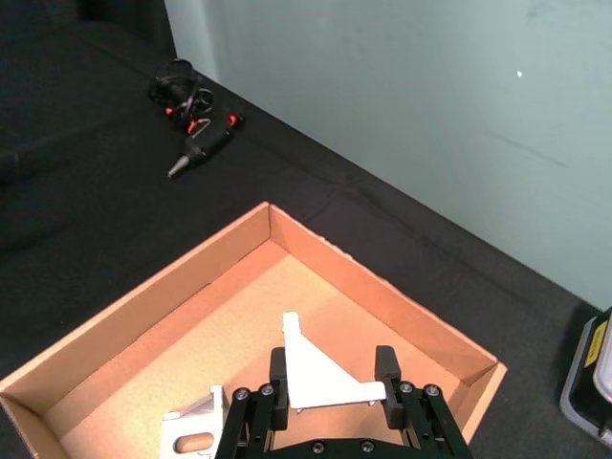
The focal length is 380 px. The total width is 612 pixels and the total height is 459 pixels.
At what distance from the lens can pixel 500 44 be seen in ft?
1.602

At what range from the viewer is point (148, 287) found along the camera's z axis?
24.3 cm

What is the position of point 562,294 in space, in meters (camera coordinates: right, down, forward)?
(0.211, 0.052, 0.306)

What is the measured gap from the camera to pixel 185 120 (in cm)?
40.0

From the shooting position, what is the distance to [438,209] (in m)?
0.704

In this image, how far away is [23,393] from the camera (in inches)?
8.06

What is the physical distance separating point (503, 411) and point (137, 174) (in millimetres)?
367

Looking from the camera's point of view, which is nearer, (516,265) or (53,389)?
(53,389)

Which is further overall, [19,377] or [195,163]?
[195,163]

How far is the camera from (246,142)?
41.7cm

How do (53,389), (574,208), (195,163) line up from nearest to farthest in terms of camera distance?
(53,389)
(195,163)
(574,208)

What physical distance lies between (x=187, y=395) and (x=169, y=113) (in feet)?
0.954

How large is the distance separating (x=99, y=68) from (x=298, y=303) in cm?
45.3

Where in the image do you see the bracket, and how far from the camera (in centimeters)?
[315,376], 14.2 centimeters

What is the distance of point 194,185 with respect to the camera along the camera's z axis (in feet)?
1.206

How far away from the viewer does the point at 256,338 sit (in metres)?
0.265

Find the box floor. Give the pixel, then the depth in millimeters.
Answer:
(214, 334), 265 millimeters

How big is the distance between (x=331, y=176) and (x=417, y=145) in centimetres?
33.6

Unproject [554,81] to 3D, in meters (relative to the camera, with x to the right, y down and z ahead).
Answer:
(0.312, -0.186, 0.468)
